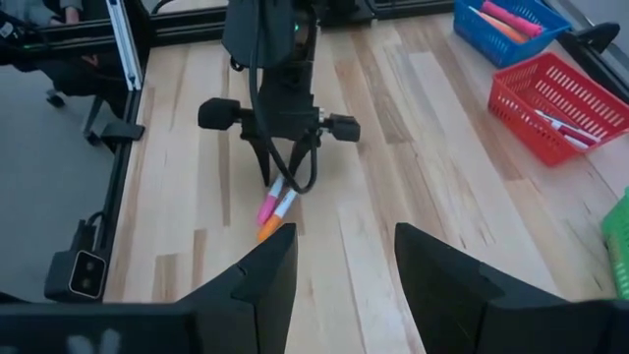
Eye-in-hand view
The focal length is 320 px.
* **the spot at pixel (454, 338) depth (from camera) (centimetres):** 7
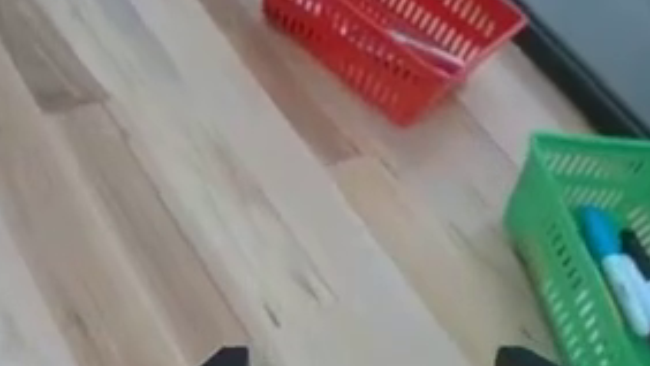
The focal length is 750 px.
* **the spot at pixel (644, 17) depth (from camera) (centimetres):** 264
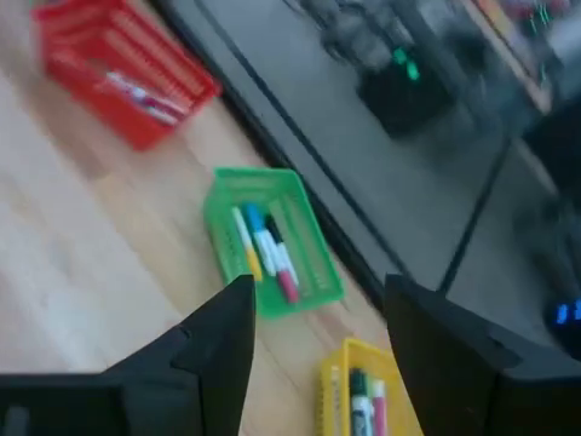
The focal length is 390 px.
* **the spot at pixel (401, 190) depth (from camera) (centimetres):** 262
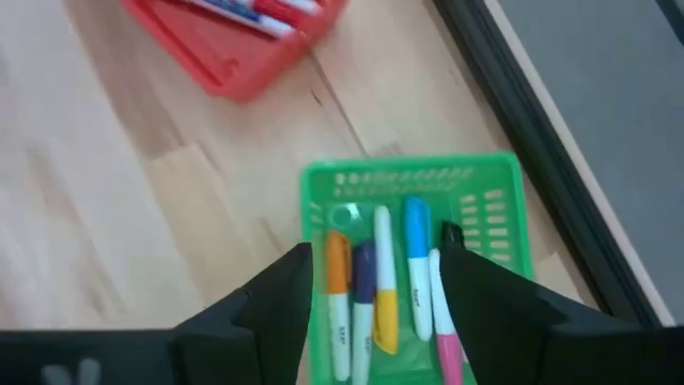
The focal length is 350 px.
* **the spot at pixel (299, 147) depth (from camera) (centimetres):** 23
